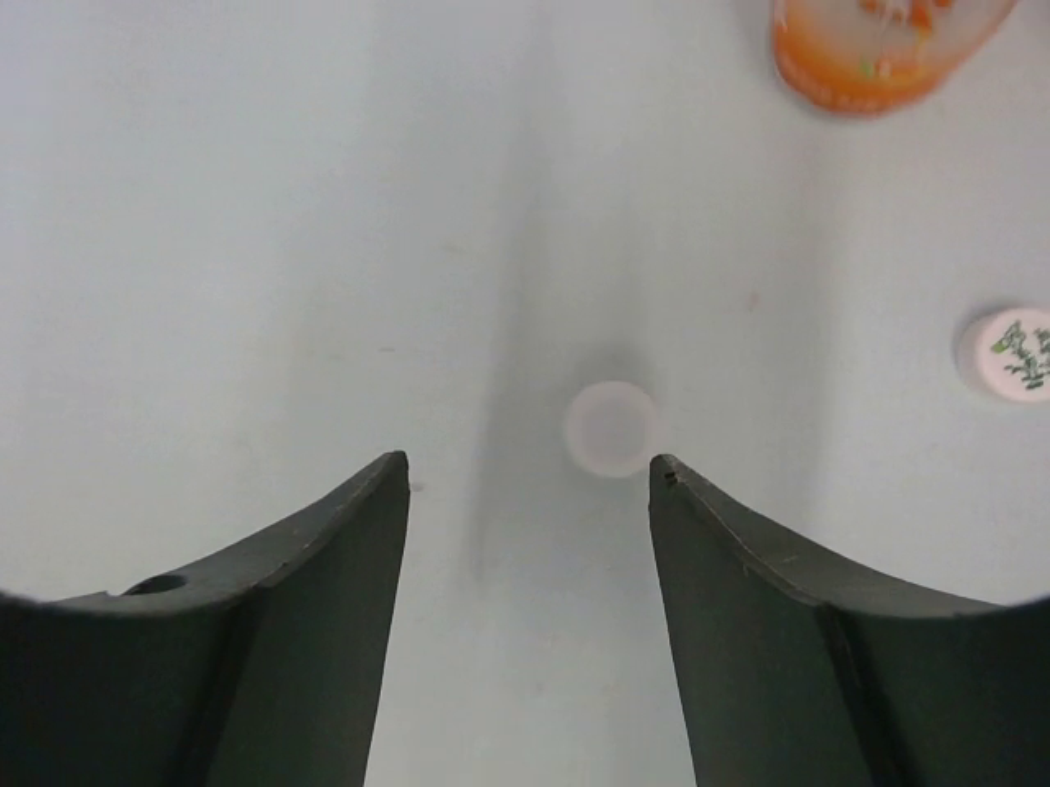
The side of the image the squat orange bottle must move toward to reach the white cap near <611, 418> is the left.
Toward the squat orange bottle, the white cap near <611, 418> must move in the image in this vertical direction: up.
